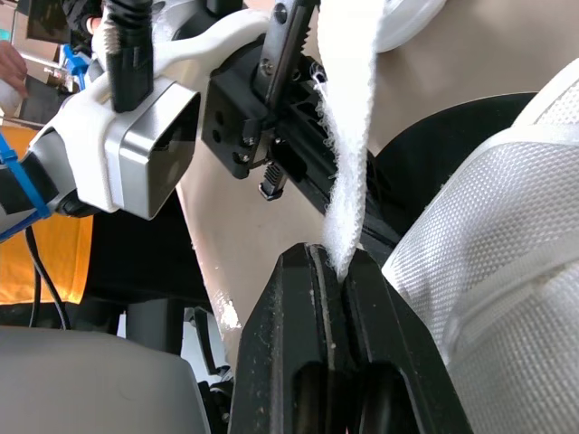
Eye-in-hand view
Query: Work out whether the spot at (20,166) or the spot at (180,114) is the more distant one.
Result: The spot at (20,166).
Query: Say the depth of the spot at (494,339). A rough figure will do.
Result: About 0.08 m.
Query: Estimate the distance between the camera and the spot at (525,231). A rough figure will do.
Result: About 0.09 m.
Query: distance camera the spot at (539,135)
A rough figure will do.
Result: About 0.10 m.
Query: closest to cam between the spot at (15,171) and the spot at (223,34)?
Result: The spot at (223,34).
Query: What is the Euclidean distance between the spot at (539,135) and the spot at (223,34)? A rough figure will do.
Result: About 0.12 m.
